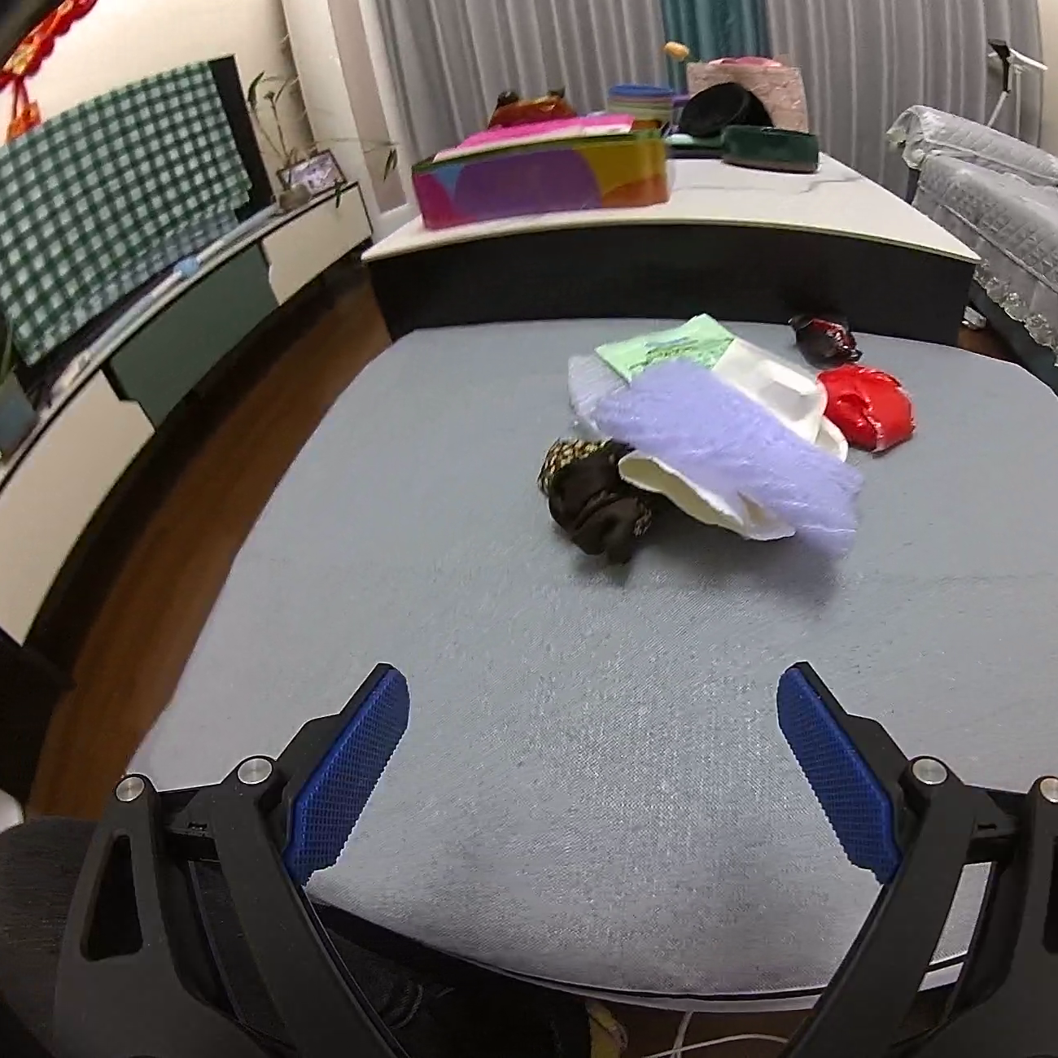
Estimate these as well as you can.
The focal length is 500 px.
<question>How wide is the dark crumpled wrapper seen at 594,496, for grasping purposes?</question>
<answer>4.5 cm.</answer>
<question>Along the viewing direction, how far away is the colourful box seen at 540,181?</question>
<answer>36.5 cm.</answer>
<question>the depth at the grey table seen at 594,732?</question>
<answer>20.5 cm.</answer>
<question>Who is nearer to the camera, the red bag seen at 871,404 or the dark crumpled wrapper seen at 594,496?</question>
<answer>The dark crumpled wrapper.</answer>
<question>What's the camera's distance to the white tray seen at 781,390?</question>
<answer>27.5 cm.</answer>
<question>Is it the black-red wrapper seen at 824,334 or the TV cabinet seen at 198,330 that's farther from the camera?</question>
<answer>The TV cabinet.</answer>
